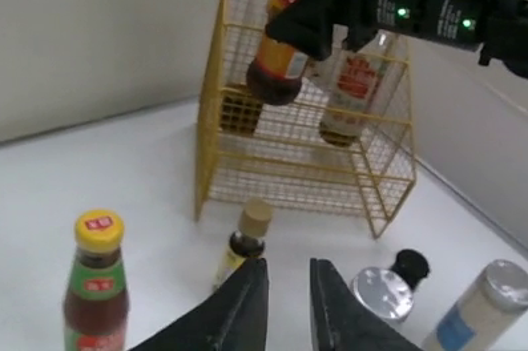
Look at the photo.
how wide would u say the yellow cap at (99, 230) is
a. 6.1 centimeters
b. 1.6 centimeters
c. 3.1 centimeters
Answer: c. 3.1 centimeters
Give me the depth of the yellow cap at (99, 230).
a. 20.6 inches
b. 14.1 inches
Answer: b. 14.1 inches
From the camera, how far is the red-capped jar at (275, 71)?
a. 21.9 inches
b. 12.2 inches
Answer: a. 21.9 inches
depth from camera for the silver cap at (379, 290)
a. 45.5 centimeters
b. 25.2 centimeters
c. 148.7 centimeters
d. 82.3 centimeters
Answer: a. 45.5 centimeters
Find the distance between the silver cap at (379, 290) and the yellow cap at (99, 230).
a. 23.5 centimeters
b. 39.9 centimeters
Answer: a. 23.5 centimeters
